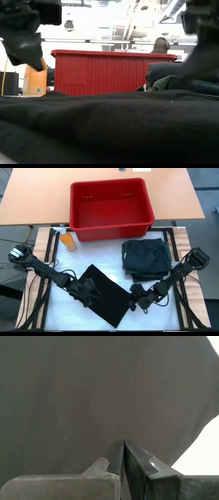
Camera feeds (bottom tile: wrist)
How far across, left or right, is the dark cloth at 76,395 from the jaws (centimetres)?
left by 5
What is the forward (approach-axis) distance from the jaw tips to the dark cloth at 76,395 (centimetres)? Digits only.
7
